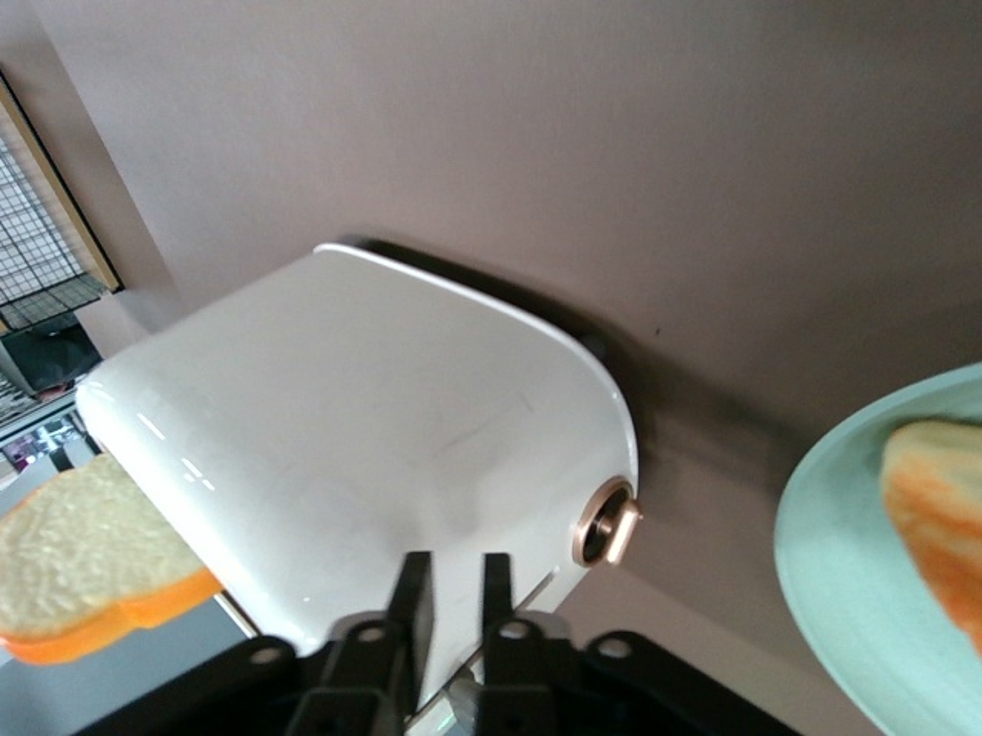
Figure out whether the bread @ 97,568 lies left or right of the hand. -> Left
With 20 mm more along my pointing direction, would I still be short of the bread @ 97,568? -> Yes
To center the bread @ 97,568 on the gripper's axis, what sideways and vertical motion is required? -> Left: 134 mm, down: 25 mm
